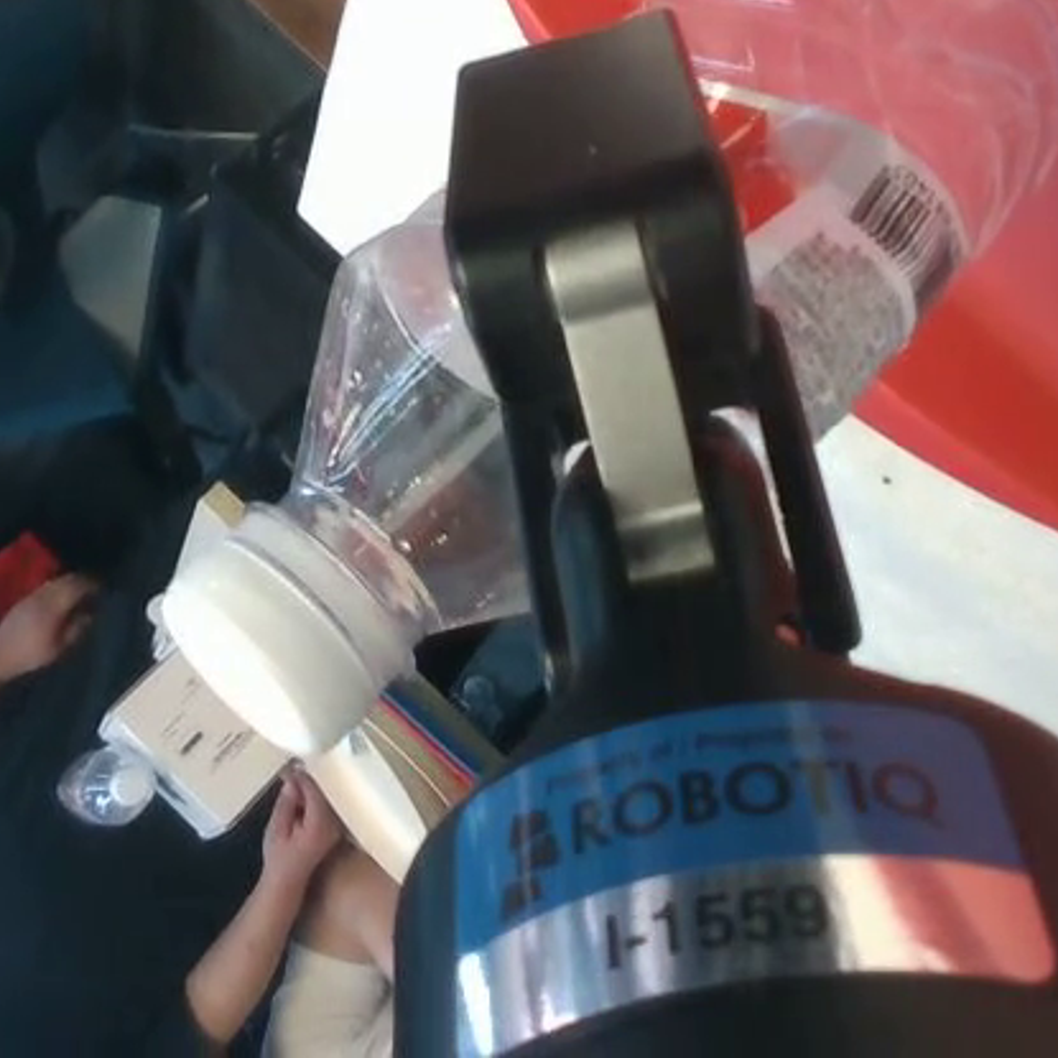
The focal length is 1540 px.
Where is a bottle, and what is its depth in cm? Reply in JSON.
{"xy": [105, 789], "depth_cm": 137.2}
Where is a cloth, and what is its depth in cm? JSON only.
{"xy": [332, 1005], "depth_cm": 175.0}
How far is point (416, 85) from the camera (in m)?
0.521
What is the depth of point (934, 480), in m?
0.468
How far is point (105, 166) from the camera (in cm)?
251.4
